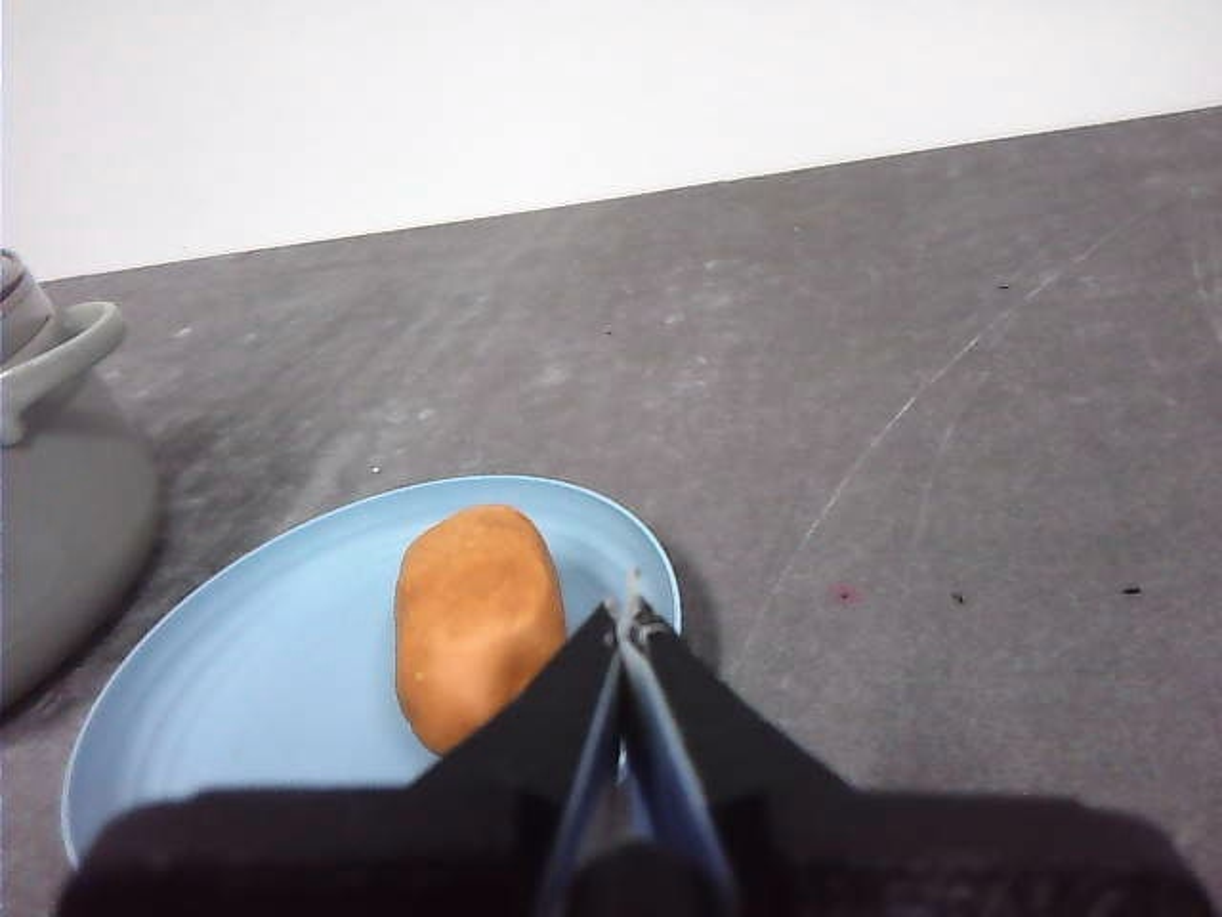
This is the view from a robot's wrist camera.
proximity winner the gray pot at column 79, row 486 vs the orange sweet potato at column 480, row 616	The orange sweet potato.
